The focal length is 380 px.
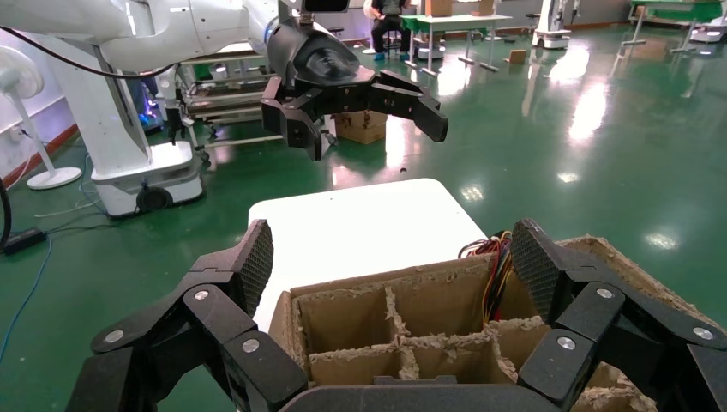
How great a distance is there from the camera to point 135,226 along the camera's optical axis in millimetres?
2313

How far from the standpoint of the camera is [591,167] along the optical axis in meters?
2.619

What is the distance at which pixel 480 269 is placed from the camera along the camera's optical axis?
0.450m

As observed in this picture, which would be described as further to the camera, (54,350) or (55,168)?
(55,168)

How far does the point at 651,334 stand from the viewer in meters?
0.093

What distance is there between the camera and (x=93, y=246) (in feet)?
7.049

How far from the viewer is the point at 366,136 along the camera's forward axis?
126.87 inches

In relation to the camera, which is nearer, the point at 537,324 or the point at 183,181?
the point at 537,324

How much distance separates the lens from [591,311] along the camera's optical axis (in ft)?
0.299

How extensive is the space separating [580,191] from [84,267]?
294.2 centimetres

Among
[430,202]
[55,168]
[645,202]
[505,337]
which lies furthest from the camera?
[55,168]

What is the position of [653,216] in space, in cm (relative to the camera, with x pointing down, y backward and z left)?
(3.7, -211.1, -164.0)

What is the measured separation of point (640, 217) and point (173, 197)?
2.861m

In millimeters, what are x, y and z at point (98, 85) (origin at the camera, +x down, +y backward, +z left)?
(-668, -1980, 1432)

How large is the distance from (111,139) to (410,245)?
2.060 m

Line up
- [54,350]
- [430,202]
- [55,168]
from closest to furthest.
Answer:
[430,202], [54,350], [55,168]

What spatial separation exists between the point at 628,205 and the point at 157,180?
2.905m

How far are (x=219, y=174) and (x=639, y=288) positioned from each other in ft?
9.585

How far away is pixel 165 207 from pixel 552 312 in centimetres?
271.3

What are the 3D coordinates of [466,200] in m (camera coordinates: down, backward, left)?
(-0.062, -2.345, -0.632)

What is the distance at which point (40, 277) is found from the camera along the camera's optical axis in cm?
192.6

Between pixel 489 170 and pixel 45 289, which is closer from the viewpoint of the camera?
pixel 45 289

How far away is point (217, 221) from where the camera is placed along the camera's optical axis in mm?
2356
